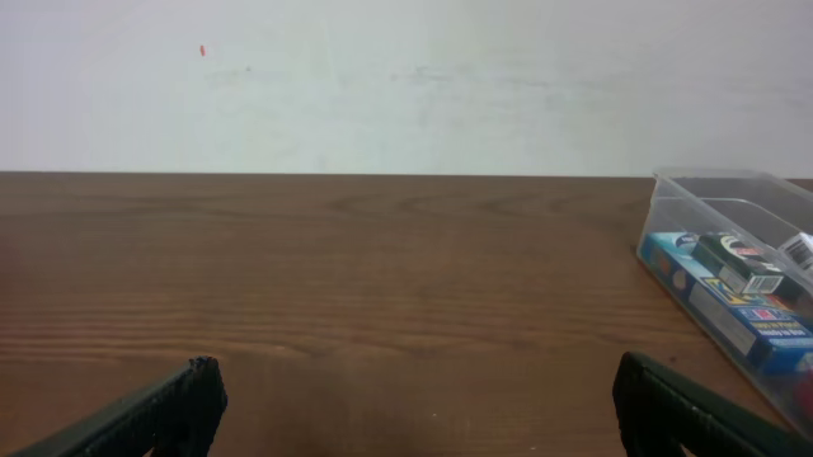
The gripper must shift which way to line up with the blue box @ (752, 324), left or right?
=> Right, no doubt.
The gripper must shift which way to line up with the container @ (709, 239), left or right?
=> Right, no doubt.
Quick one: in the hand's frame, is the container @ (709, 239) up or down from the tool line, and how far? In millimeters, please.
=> You'd move 92 millimeters down.
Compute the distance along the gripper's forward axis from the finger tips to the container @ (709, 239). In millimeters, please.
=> Something like 246 millimeters.
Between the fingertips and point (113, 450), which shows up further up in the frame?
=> In the frame, the fingertips appear further up.
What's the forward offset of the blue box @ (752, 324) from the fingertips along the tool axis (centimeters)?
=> 18.3 centimeters or so.
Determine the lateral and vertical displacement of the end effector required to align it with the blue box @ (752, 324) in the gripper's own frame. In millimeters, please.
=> It's 267 millimeters right and 134 millimeters down in the gripper's frame.
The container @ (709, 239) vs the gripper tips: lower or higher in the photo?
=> In the photo, the container @ (709, 239) appears higher than the gripper tips.
